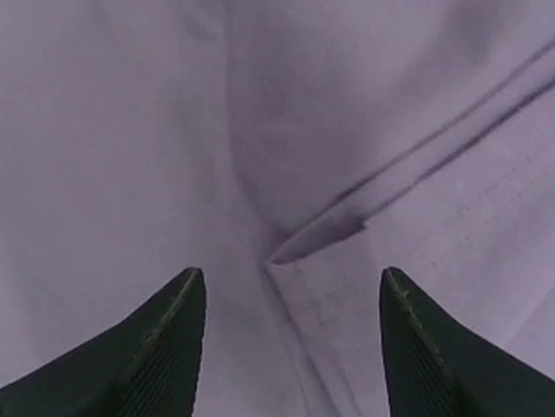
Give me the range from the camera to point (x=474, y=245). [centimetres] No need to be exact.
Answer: Maybe 19 centimetres.
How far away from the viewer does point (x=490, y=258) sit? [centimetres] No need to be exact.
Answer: About 19 centimetres from the camera.
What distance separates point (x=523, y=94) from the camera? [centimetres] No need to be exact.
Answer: Estimated at 18 centimetres.
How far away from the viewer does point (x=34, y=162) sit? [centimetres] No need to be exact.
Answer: Roughly 18 centimetres from the viewpoint.
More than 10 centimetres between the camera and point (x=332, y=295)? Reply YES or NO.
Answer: YES
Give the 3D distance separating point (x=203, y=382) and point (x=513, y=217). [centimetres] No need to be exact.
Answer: Around 10 centimetres, point to point.
